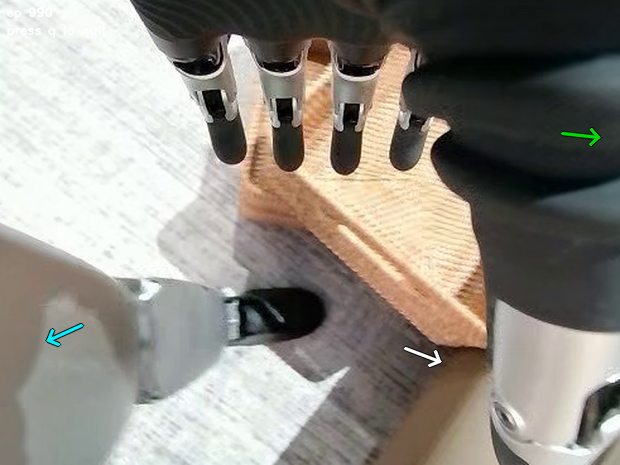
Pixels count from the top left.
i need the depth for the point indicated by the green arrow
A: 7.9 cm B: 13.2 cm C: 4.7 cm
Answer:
C
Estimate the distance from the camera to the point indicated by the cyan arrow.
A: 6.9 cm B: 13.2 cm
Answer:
B
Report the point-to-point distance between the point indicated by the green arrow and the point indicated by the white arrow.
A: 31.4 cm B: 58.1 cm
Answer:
B
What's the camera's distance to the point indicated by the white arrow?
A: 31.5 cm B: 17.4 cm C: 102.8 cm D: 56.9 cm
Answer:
D
